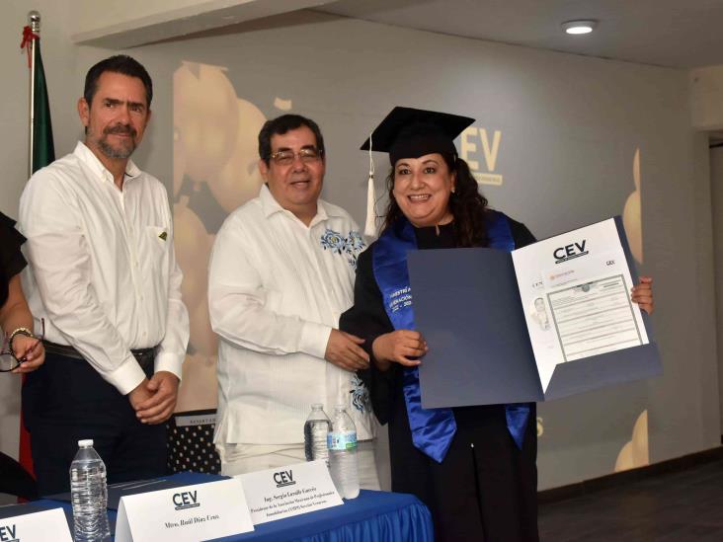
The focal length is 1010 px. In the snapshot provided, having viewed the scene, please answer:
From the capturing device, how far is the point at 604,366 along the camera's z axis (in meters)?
2.67

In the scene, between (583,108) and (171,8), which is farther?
(583,108)

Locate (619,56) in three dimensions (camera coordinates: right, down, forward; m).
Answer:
(1.81, -1.50, 7.12)

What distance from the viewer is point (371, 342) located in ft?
9.79

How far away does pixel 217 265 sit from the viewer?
3.28 meters

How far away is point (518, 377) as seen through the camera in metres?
2.74

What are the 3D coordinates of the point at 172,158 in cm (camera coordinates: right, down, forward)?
(-89, -53, 477)

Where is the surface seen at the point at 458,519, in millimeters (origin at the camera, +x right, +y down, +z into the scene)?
(267, 683, 2785)

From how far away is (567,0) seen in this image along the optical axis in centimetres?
548

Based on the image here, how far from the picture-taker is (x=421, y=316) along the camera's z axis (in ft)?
9.00

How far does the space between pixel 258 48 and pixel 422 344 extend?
9.34 ft

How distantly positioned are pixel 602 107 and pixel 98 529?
5767 mm

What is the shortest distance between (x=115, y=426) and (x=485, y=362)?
1.07 m

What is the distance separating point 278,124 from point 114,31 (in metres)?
1.22

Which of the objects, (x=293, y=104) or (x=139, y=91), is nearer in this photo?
(x=139, y=91)

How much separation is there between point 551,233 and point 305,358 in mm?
3800

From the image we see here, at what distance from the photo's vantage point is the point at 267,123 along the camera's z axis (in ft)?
11.3

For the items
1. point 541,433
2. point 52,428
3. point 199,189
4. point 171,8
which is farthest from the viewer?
point 541,433

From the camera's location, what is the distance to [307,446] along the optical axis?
2.80 m

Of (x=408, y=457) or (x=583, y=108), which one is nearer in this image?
(x=408, y=457)

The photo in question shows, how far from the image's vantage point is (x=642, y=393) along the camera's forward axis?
7332 millimetres

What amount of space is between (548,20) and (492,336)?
11.9ft

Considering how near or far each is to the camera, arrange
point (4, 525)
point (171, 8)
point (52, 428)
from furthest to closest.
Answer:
point (171, 8), point (52, 428), point (4, 525)
